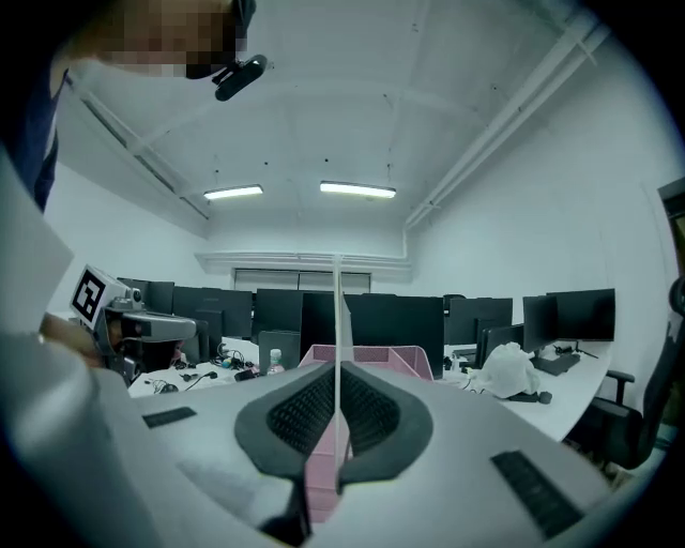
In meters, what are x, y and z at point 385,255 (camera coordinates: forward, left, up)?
(3.351, -0.906, 0.480)

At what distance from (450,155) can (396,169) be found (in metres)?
0.93

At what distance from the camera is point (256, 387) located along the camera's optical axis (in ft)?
0.21

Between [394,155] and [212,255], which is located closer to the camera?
[394,155]

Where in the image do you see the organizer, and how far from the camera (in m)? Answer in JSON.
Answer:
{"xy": [375, 355], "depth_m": 0.432}

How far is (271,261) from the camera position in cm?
333.3

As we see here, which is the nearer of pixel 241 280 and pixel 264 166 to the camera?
pixel 264 166

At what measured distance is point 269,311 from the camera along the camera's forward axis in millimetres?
982

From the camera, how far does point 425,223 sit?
127.84 inches

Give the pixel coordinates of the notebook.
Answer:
(337,310)

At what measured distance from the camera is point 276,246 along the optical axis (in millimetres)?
3484

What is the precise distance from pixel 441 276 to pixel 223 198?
4.97 m

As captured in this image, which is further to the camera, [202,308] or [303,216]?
[303,216]

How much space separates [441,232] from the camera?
106.68 inches

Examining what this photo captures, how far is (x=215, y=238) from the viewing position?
11.261 ft

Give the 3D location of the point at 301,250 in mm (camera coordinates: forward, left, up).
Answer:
(3287, 877, 561)

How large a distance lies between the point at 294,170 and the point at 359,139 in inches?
49.43

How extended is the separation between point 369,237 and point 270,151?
2608 mm

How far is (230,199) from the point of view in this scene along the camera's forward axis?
3.11 meters
